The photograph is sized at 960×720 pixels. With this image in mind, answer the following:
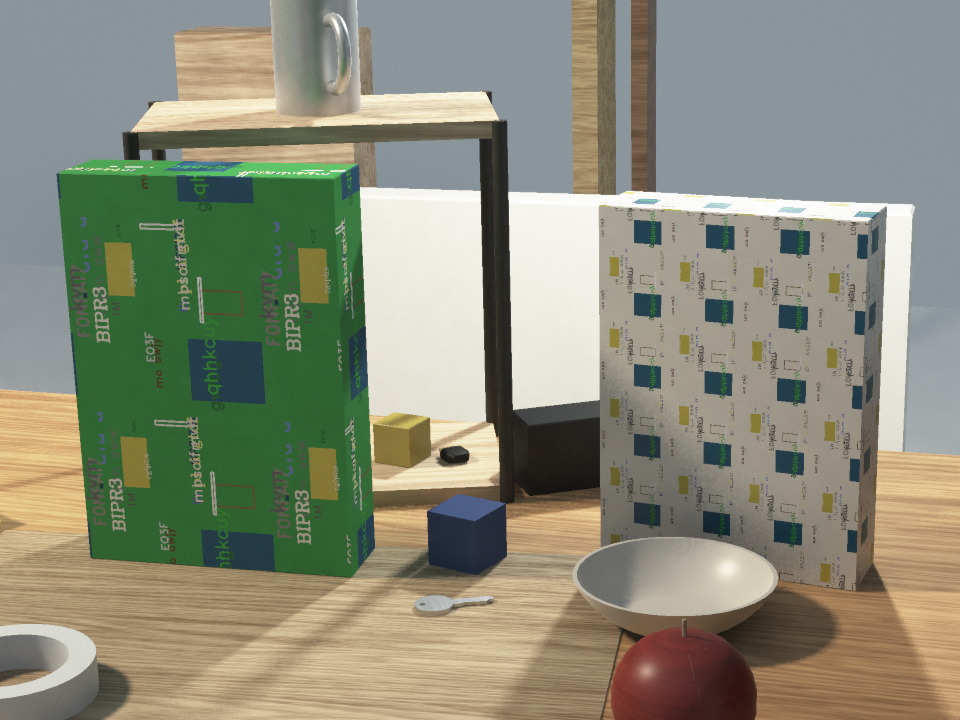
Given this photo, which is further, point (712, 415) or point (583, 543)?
point (583, 543)

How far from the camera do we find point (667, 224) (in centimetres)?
124.4

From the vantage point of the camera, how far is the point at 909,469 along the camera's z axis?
4.912 ft

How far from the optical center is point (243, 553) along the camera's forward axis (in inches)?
51.77

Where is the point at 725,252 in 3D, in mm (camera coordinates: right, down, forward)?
(167, -73, 1231)

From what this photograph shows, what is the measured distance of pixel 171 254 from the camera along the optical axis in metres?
1.26

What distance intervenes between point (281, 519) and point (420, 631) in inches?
6.03

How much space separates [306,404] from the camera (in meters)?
1.27

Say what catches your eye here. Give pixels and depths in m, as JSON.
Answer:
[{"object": "plug", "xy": [454, 454], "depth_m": 1.493}, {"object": "bowl", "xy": [675, 583], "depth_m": 1.256}]

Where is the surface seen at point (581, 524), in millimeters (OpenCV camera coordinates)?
(78, 127, 1394)

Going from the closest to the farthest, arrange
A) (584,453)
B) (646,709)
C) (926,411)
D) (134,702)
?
1. (646,709)
2. (134,702)
3. (584,453)
4. (926,411)

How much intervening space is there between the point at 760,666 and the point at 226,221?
1.534 feet

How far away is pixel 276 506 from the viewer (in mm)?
1298

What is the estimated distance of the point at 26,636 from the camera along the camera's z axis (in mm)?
1161

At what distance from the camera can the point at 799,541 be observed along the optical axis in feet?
4.15

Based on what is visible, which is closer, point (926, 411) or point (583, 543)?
point (583, 543)

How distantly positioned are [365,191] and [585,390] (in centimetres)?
42.5

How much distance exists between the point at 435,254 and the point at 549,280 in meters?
0.17
